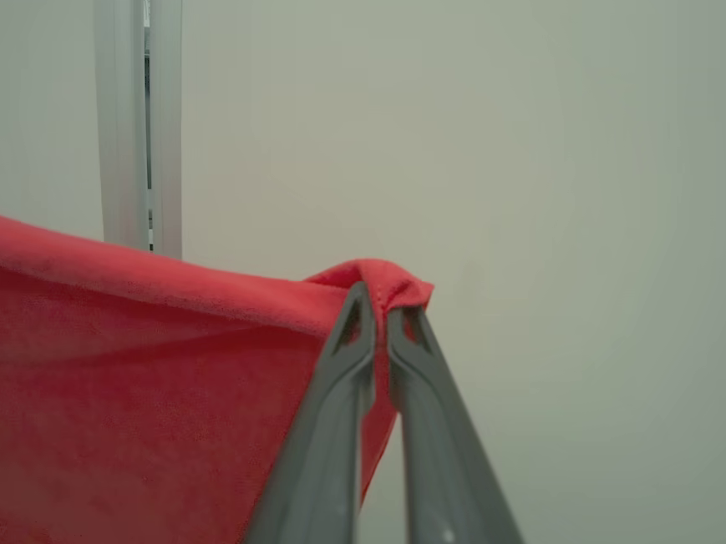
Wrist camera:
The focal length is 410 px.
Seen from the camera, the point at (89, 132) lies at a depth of 40cm.
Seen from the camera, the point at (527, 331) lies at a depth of 44cm.
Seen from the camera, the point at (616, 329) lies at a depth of 44cm.
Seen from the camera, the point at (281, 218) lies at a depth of 42cm.
